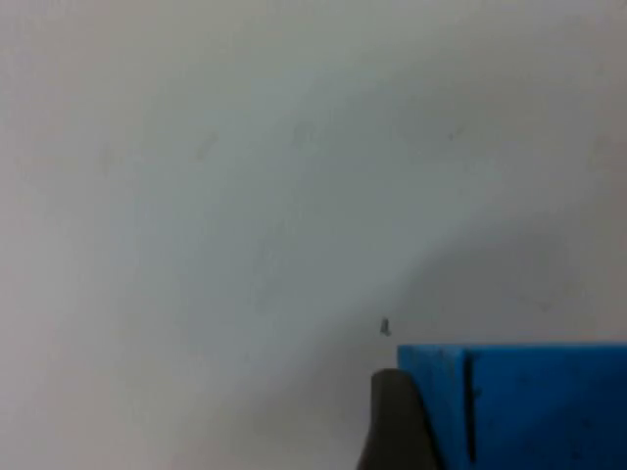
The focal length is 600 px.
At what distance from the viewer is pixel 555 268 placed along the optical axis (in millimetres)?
149

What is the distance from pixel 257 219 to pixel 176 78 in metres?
0.043

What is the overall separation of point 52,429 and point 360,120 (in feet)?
0.345

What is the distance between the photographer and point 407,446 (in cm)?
8.5

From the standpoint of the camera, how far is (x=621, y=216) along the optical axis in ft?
0.498

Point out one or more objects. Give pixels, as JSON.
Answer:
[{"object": "blue cube", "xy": [529, 401]}]

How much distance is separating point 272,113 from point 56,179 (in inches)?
2.23

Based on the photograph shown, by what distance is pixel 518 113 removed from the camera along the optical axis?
0.157 m

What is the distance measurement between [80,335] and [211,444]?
1.58 inches

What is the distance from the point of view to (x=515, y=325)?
0.146m

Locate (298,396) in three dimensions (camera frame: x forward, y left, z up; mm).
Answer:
(141, 3, -34)

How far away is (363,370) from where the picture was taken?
0.142 metres

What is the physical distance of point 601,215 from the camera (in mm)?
152

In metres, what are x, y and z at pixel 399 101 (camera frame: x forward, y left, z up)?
(0.156, -0.023, 0.039)

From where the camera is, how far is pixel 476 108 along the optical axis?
0.157 m
